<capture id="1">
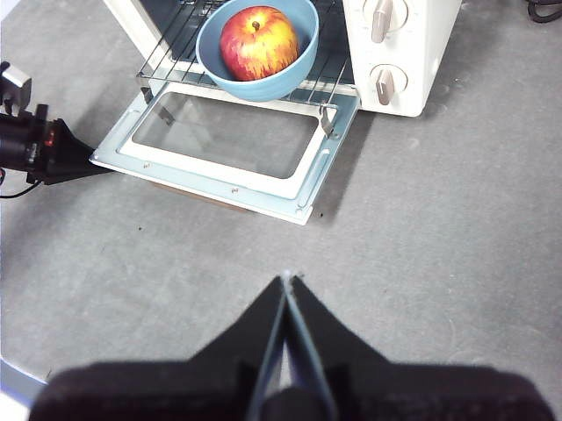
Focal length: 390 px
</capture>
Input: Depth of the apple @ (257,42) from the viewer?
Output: The camera is 357 mm from the apple @ (257,42).
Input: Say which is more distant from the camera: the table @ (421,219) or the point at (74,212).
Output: That's the point at (74,212).
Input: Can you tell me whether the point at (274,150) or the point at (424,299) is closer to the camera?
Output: Should be the point at (424,299).
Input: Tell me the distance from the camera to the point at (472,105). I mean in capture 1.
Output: Roughly 440 mm.
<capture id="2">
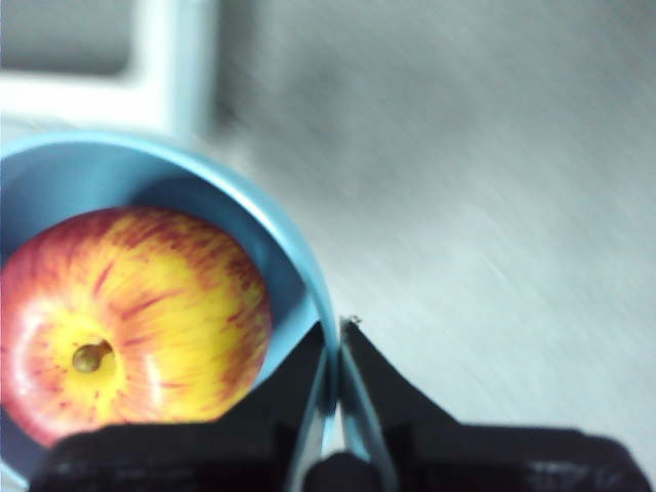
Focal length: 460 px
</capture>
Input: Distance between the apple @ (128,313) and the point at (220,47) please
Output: It comes to 182 mm.
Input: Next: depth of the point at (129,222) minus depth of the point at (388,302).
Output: Around -120 mm, I think.
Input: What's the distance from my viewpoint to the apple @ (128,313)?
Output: The depth is 125 mm.
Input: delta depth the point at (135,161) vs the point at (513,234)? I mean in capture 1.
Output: The point at (135,161) sits 101 mm further back.
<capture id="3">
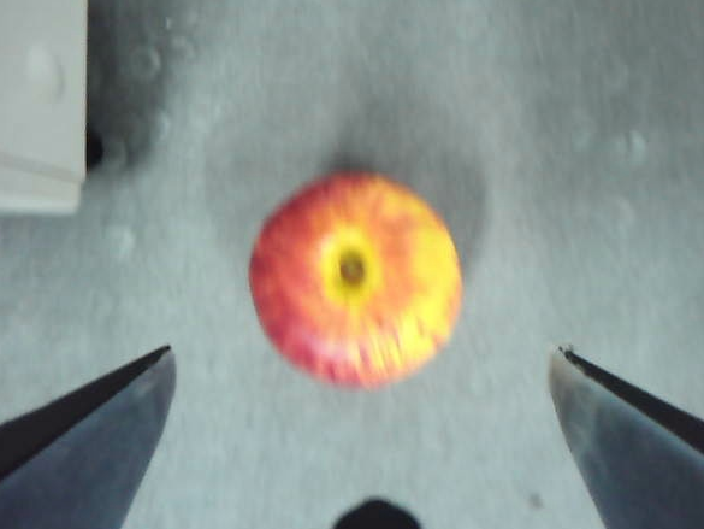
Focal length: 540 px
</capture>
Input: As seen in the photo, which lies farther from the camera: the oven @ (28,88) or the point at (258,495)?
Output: The point at (258,495), it's more distant.
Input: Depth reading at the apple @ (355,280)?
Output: Around 178 mm.
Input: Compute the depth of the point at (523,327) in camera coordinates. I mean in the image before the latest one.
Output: The camera is 243 mm from the point at (523,327).
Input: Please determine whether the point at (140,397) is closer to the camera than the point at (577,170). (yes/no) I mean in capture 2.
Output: Yes.
